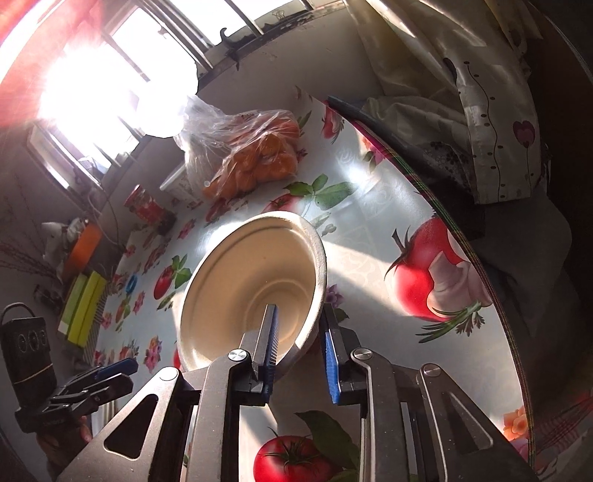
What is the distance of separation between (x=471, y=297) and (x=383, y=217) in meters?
0.094

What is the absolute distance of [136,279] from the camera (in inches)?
18.10

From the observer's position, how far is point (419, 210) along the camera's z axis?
5.53 inches

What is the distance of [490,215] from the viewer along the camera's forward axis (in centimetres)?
30.5

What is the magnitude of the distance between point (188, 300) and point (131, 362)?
0.396ft

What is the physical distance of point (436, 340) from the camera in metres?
0.103

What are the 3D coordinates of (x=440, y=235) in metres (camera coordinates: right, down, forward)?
(0.091, -0.010, 0.123)

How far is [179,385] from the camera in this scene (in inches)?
2.40

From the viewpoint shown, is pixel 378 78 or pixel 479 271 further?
pixel 378 78

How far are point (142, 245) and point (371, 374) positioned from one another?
744 millimetres

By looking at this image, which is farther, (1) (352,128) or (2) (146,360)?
(2) (146,360)

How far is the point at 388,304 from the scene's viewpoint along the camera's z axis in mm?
134

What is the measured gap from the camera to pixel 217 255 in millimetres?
185

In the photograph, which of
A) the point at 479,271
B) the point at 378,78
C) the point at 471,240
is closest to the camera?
the point at 479,271

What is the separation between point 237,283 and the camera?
0.614ft

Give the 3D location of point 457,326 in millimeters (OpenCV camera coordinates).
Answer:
(89, 41, 98)

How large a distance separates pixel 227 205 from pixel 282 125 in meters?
0.158
